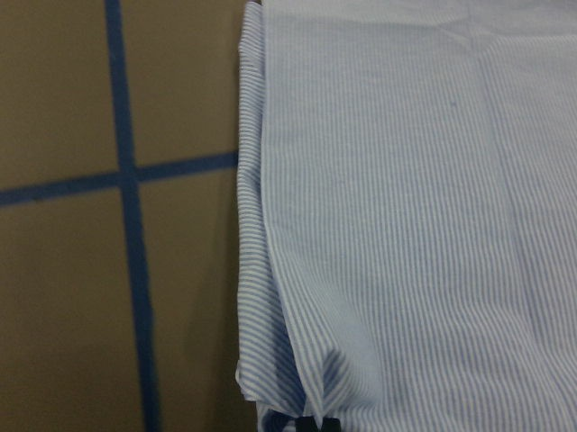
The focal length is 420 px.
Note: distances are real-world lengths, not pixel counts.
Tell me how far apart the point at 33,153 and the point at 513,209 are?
265mm

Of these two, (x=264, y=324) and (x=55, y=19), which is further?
(x=55, y=19)

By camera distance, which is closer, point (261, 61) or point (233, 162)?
point (233, 162)

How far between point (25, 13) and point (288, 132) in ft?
0.616

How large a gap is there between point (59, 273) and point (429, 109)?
0.728 ft

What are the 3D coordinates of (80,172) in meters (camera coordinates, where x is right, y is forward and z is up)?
(-0.114, 0.229, 0.025)

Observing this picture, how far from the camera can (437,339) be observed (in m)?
0.197

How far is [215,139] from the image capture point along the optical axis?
0.782 ft

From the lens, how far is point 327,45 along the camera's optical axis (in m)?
0.264

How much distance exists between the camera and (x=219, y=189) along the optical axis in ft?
0.747

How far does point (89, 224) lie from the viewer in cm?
21.9

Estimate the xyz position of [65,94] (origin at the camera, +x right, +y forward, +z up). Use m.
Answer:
(-0.131, 0.246, 0.073)

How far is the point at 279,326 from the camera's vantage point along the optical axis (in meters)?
0.173

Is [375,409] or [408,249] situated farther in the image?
[408,249]

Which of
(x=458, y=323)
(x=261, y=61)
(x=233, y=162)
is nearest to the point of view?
(x=458, y=323)

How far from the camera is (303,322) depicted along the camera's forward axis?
6.66 inches

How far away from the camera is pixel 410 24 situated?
272mm

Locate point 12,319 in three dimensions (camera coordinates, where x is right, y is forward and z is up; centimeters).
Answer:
(-13.4, 20.2, -4.9)

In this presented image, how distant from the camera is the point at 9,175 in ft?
0.744

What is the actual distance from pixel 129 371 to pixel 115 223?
2.93 inches

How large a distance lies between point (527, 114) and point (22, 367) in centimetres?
30.2

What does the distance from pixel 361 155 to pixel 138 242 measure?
12.9 centimetres

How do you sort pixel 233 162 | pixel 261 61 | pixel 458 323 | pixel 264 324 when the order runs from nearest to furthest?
pixel 264 324, pixel 458 323, pixel 233 162, pixel 261 61
